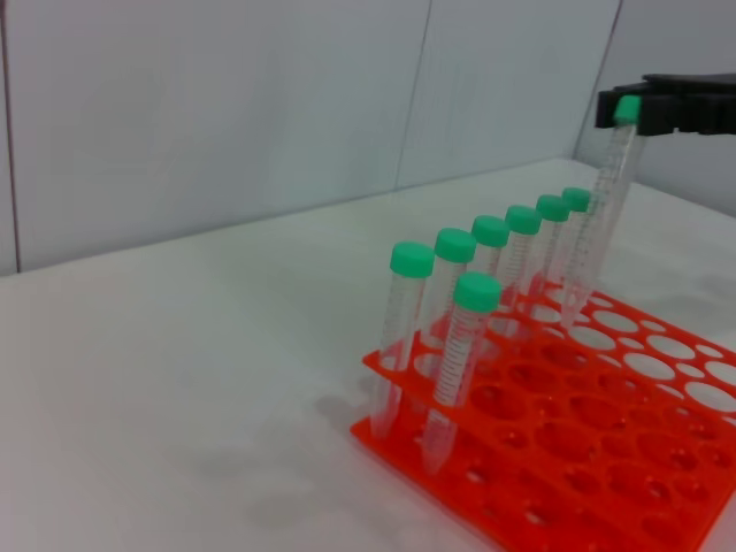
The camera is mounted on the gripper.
<question>Out of pixel [432, 533] and pixel [659, 248], which one is the farther away?</question>
<answer>pixel [659, 248]</answer>
<question>Find the depth of the rack seen at [575, 484]. Measure in inches. No need to be exact. Leave out the unit.</question>
<answer>13</answer>
<question>Please verify whether the lens is less than 40 in from pixel [150, 117]. Answer yes or no.</question>
<answer>Yes.</answer>
<question>Check: pixel [487, 372] nearer than 8 in to camera? Answer yes or no.</question>
<answer>No.</answer>
<question>So how far away from us is pixel [492, 211] in this picture in inches? No need to be exact. Leave out the unit.</question>
<answer>30</answer>
